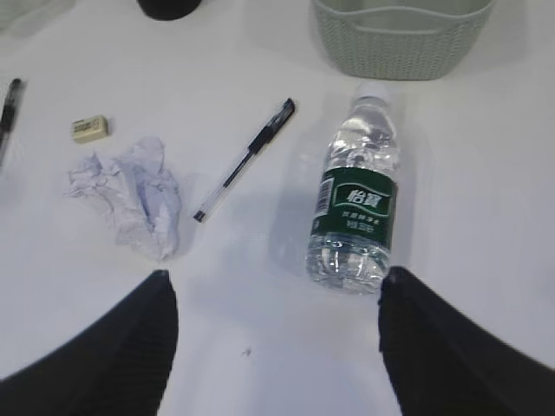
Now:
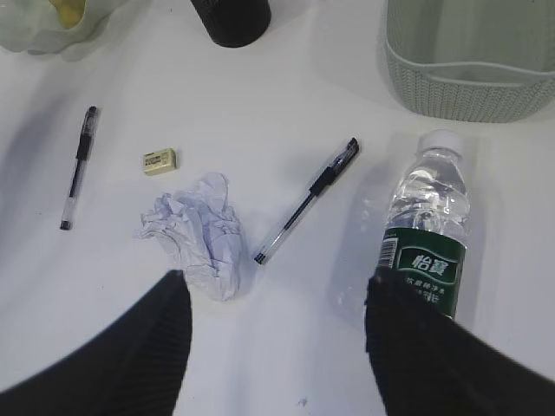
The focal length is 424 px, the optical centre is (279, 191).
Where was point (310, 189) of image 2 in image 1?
[249, 147]
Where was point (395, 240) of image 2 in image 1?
[331, 180]
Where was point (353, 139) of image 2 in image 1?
[289, 100]
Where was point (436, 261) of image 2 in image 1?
[370, 194]
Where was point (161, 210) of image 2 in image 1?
[91, 167]
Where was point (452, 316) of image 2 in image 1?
[386, 247]
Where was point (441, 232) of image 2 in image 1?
[374, 169]
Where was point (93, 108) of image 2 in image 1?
[17, 81]
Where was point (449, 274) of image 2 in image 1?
[383, 206]
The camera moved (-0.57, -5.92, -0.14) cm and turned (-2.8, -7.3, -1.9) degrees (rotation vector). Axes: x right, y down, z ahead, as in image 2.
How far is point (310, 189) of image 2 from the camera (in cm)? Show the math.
In image 1: (249, 147)
Lens distortion: small
Corrected for the turn = (249, 147) rotated by (2.8, 7.3, 1.9) degrees = (305, 126)
Shift in y = 126 − 189 = -63 px
Pixels from centre = 126 − 191 = -65 px
Depth = (focal length × move down − pixels from centre × move ahead) / shift = (424 × (-5.92) − (-65) × (-0.14)) / (-63) = (-2510.08 − 9.1) / (-63) = -2519.18 / (-63) = 40.0 cm
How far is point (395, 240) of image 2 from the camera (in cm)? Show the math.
In image 1: (331, 180)
Lens distortion: small
Corrected for the turn = (331, 180) rotated by (2.8, 7.3, 1.9) degrees = (388, 161)
Shift in y = 161 − 240 = -79 px
Pixels from centre = 161 − 191 = -30 px
Depth = (focal length × move down − pixels from centre × move ahead) / shift = (424 × (-5.92) − (-30) × (-0.14)) / (-79) = (-2510.08 − 4.2) / (-79) = -2514.28 / (-79) = 31.8 cm
